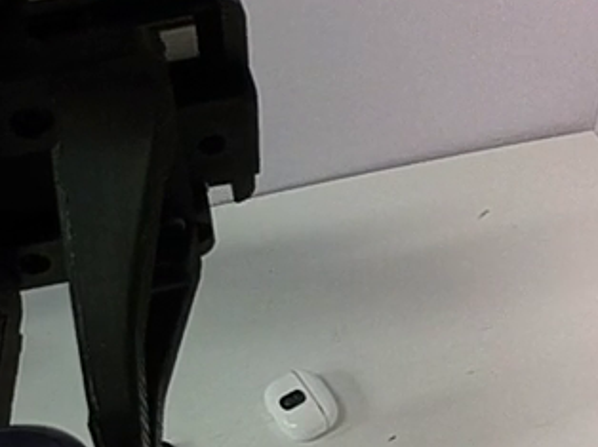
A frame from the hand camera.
<question>Between the spot at pixel <61, 170> and the spot at pixel <551, 168>, which is further from where the shot was taken?</question>
<answer>the spot at pixel <551, 168></answer>
<question>Between the spot at pixel <551, 168> and the spot at pixel <61, 170>, what's the distance? [millimeters]</question>
<answer>654 millimetres</answer>
<question>I want the depth gap: how far behind the spot at pixel <23, 16> is the spot at pixel <576, 0>? [millimeters]</question>
<answer>490 millimetres</answer>
